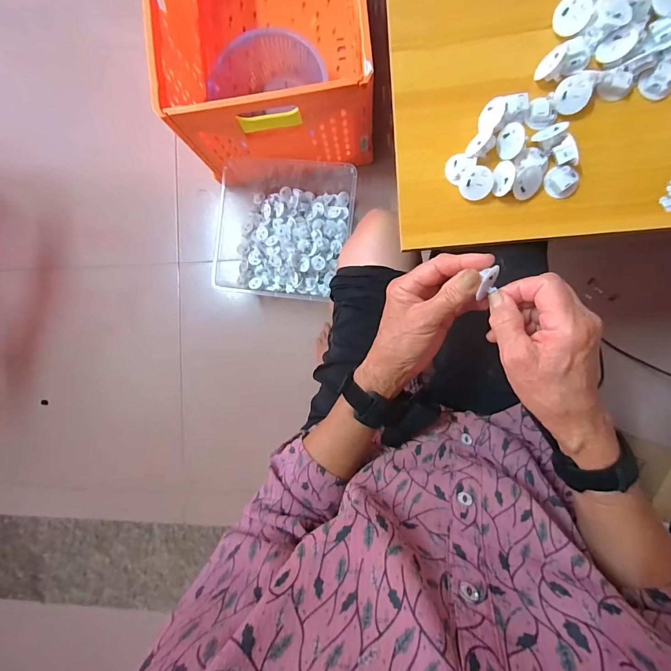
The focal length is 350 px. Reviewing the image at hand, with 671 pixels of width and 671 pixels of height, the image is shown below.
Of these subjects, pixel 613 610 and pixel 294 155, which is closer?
pixel 613 610

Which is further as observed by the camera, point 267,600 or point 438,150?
point 438,150

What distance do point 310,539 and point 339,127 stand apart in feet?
2.393

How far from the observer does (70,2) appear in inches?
41.22

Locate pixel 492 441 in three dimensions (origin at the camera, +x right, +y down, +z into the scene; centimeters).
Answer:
(17.2, 11.5, 38.5)

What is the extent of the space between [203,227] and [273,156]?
0.350 meters

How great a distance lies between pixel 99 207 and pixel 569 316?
4.381 ft

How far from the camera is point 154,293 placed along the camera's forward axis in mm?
1302

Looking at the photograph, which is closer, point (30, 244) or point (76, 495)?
point (30, 244)

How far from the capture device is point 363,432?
14.29 inches

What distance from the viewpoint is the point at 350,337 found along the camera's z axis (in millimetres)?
493

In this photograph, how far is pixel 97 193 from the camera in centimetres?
111.5

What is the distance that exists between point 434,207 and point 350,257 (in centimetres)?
15.9

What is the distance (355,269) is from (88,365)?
1175 mm

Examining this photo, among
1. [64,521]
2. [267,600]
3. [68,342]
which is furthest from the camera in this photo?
[68,342]

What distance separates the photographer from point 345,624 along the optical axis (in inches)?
8.33

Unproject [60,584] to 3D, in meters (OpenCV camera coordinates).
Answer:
(-0.812, 0.737, 1.045)

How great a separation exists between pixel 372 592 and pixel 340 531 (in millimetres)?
49

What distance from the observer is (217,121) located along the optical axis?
2.235 feet

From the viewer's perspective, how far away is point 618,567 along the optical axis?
29.4cm

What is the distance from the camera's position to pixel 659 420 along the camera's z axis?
2.882ft

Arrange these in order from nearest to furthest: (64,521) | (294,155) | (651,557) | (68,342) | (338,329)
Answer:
(651,557) < (338,329) < (294,155) < (64,521) < (68,342)

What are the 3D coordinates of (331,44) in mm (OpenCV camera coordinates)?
(-10, -744, 905)
